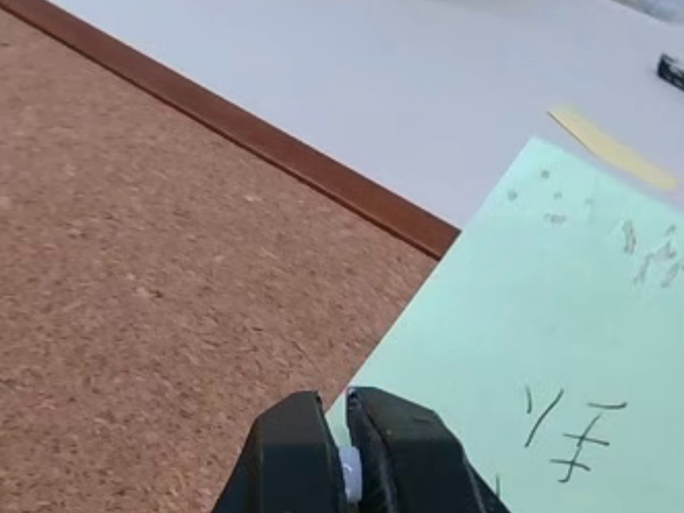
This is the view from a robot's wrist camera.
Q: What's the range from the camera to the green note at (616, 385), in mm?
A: 118 millimeters
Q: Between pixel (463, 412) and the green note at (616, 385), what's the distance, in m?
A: 0.022 meters
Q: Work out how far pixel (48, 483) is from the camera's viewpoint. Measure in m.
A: 0.156 meters
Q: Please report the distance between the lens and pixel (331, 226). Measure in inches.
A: 9.9 inches
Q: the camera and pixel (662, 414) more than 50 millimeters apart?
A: Yes
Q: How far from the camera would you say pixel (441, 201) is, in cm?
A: 27.8 centimeters
